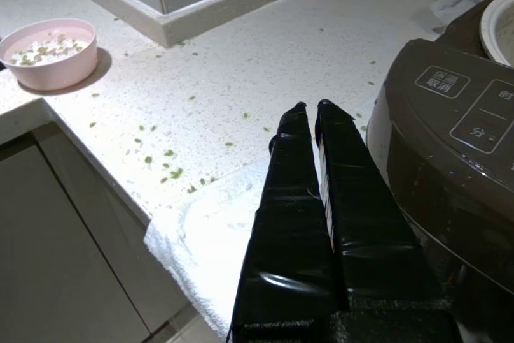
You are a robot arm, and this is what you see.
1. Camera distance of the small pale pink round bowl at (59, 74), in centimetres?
approx. 50.6 centimetres
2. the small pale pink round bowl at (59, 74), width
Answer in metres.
approx. 0.119 metres
